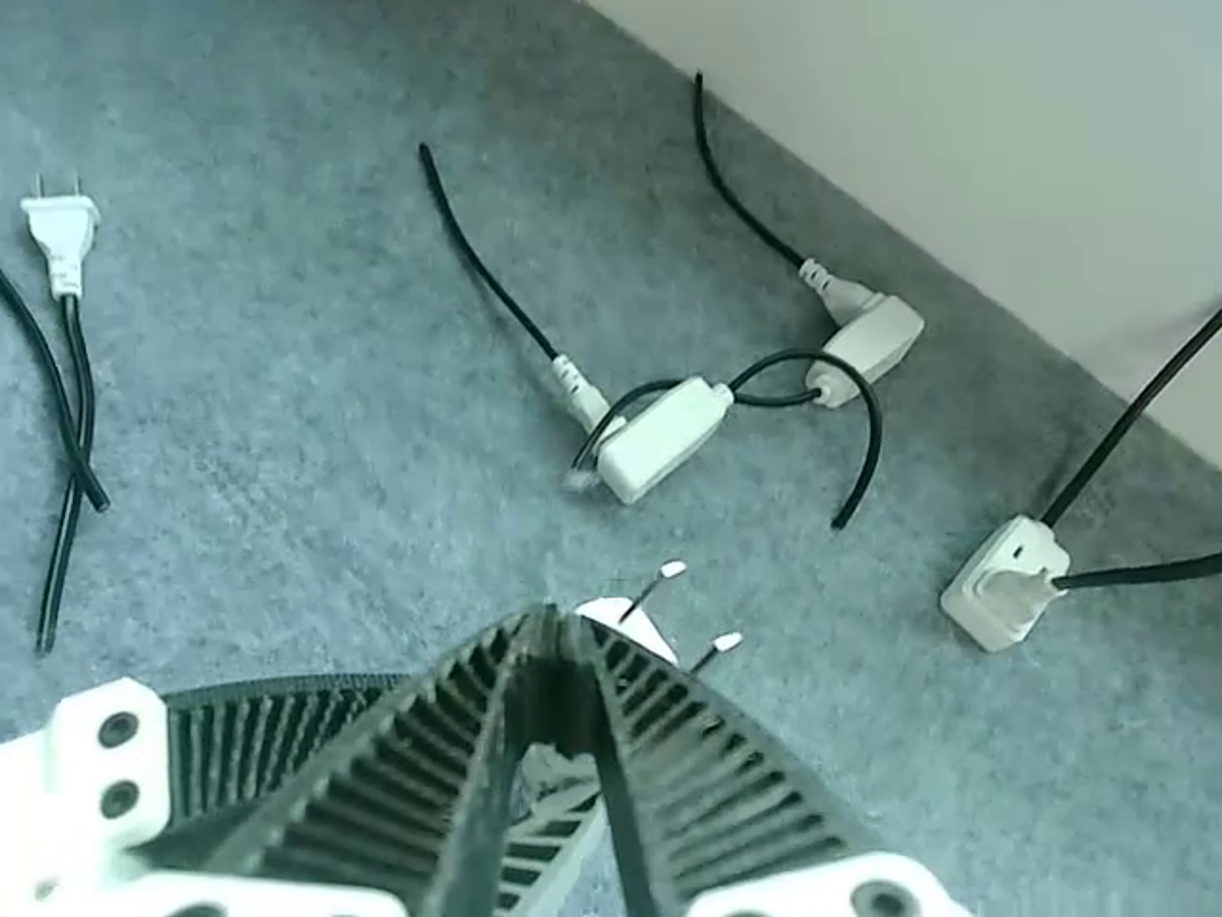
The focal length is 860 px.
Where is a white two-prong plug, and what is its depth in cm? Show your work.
Location: (1003, 591)
Endpoints: (968, 633), (1051, 533)
Apparent span = sqrt((1051 - 968)**2 + (633 - 533)**2) = 130 px
Physical span ~ 4.8 cm
Depth = focal length * physical span / apparent span = 860 * 4.8 / 130 = 31.8 cm
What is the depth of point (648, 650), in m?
0.117
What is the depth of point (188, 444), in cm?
30.0
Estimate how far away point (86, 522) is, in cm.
28.3
